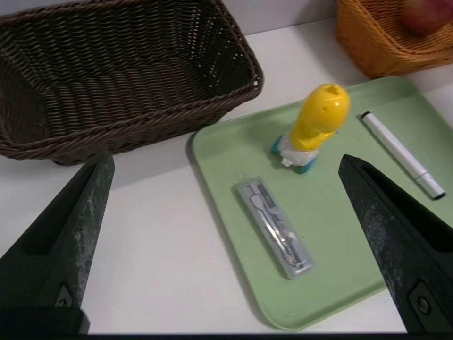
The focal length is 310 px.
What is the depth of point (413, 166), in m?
0.41
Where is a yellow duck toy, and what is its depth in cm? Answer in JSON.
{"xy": [322, 114], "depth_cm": 32.5}
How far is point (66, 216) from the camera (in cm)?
8.5
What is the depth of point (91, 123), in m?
0.41
